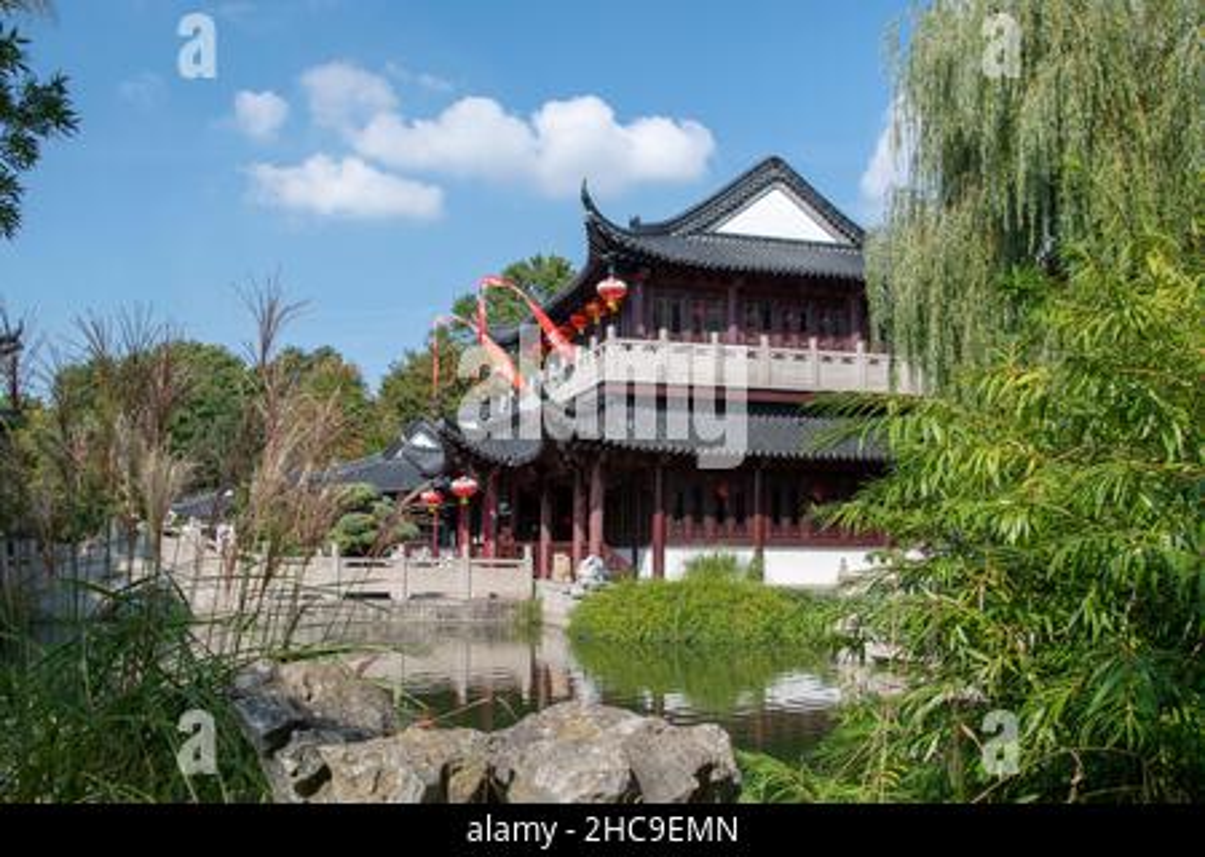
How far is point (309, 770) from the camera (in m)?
2.244
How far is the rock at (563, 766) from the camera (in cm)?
234.4
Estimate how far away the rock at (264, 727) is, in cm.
234.2
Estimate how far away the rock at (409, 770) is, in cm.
230.1
